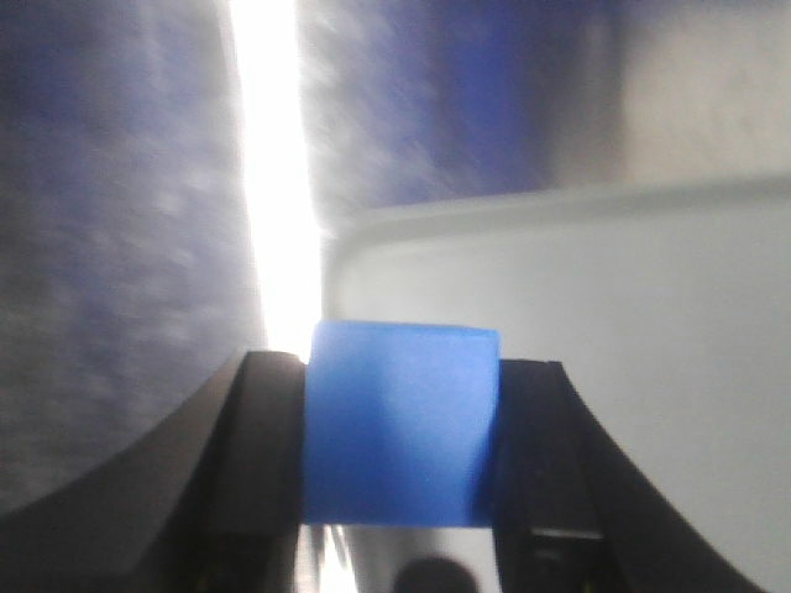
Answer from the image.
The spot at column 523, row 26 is 0.0 cm above the work surface.
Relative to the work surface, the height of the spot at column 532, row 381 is 15.0 cm.
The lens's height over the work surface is 25.0 cm.
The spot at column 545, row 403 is 15.4 cm above the work surface.
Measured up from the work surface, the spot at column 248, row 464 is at 15.8 cm.
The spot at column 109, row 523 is 17.8 cm above the work surface.
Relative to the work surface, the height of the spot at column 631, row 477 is 16.7 cm.
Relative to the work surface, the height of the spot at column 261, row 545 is 16.6 cm.
